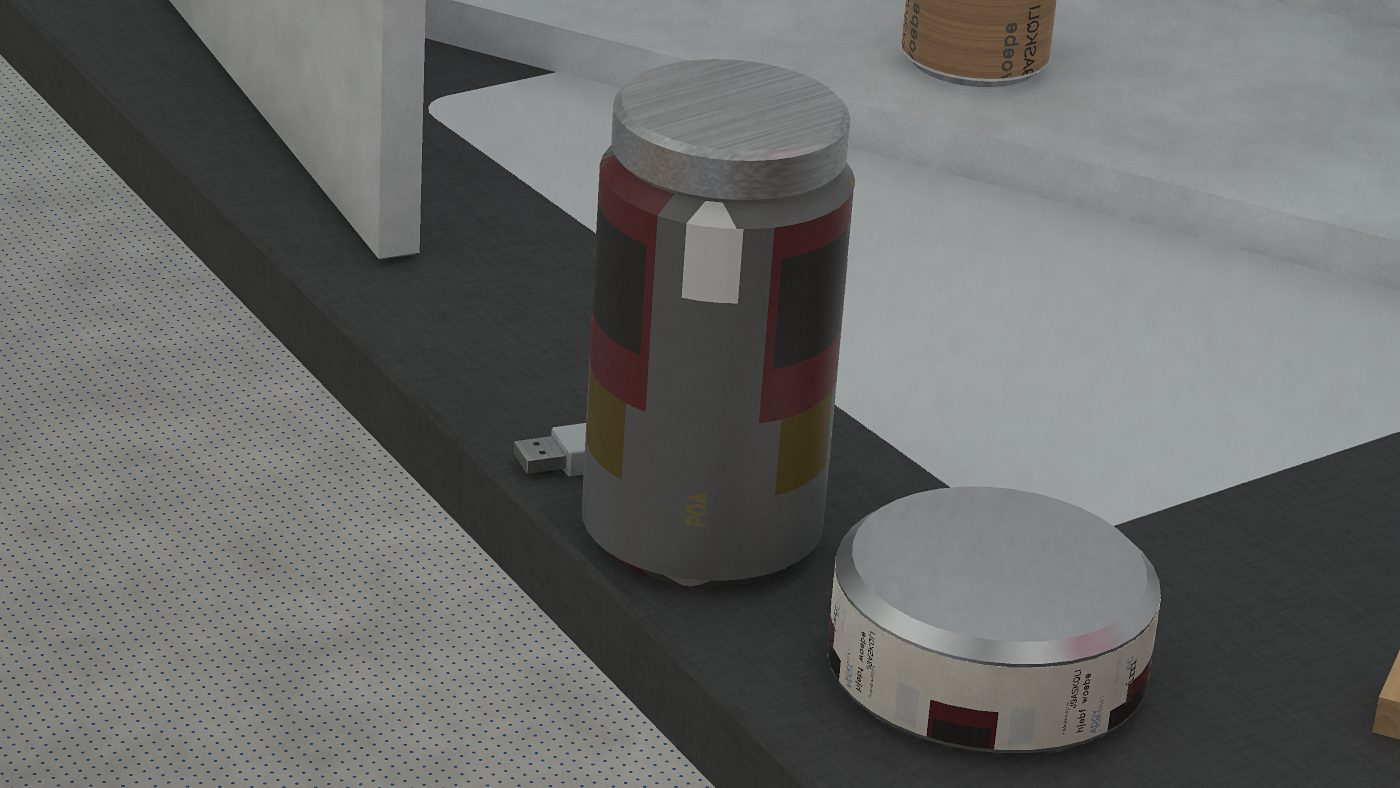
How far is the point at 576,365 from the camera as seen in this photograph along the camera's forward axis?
41.17 inches

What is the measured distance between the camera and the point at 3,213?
8.584 feet

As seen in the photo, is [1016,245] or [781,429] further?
[1016,245]

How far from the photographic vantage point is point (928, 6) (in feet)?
3.933

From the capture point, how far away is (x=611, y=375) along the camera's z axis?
916 millimetres

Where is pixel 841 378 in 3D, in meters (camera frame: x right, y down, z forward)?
(0.043, -0.005, 1.048)

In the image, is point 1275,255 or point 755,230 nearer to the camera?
point 755,230

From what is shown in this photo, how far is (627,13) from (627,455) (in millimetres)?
362

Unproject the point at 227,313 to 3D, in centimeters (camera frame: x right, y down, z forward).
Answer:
(-34.4, -5.9, 249.6)

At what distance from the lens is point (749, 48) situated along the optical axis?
4.022ft

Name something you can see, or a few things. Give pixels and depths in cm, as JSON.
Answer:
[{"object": "can", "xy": [993, 621], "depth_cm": 86.6}]

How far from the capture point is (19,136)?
2.739 meters

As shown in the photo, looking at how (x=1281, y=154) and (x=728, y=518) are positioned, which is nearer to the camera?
(x=728, y=518)

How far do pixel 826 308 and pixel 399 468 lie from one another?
143.0 cm

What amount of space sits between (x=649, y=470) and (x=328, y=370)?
19.0cm

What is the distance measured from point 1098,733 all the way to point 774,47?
0.416m

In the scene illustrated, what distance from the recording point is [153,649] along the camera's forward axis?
6.901 feet

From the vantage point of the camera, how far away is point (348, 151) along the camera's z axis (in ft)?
3.625
